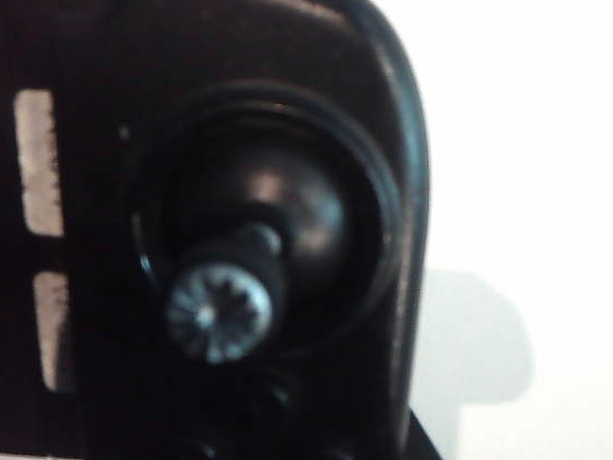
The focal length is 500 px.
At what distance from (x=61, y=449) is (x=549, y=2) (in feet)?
0.366

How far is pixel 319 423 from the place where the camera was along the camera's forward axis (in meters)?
0.072

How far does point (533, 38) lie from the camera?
8.4 centimetres

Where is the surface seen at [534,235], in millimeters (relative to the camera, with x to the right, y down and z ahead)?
(46, 1, 99)

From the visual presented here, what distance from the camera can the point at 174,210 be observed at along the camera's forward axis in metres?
0.064

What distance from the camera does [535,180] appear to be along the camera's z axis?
9.4 centimetres

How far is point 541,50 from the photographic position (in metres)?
0.085

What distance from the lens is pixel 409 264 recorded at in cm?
6.5

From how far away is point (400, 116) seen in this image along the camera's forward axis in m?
0.059

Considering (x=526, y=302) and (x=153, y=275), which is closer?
(x=153, y=275)

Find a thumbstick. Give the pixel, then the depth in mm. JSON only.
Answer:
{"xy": [222, 308], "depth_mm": 59}

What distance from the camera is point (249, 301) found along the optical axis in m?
0.058

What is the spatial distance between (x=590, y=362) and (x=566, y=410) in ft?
0.048

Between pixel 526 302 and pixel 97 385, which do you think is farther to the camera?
pixel 526 302

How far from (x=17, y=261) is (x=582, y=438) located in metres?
0.126

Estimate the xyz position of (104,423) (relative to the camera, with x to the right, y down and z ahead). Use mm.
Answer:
(-29, 28, 76)

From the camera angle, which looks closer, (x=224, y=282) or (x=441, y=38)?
(x=224, y=282)

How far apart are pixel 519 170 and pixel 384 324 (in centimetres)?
4.7
